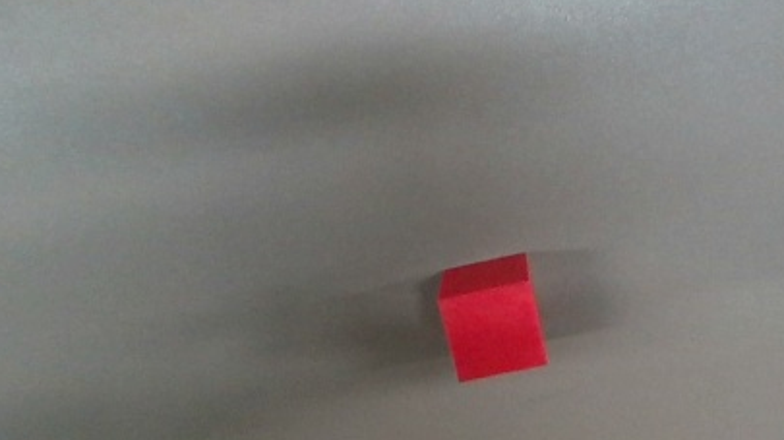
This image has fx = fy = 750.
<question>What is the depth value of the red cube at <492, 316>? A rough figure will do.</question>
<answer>28 centimetres.</answer>
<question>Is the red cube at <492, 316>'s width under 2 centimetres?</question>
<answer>No</answer>
